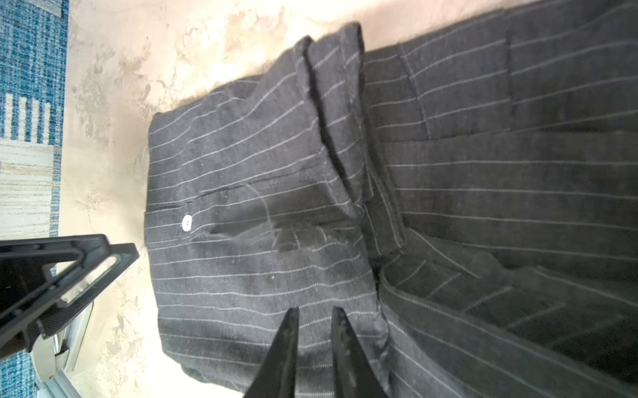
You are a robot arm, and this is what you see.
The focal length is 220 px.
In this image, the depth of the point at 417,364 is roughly 97 millimeters.
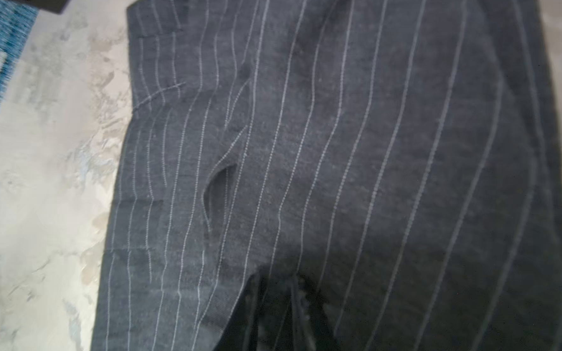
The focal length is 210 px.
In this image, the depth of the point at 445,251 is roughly 72 millimeters.
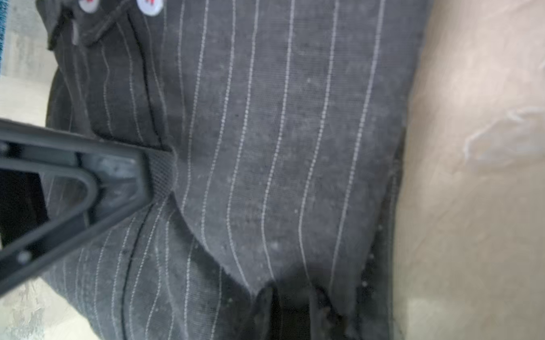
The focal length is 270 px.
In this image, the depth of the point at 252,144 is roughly 93 millimeters.
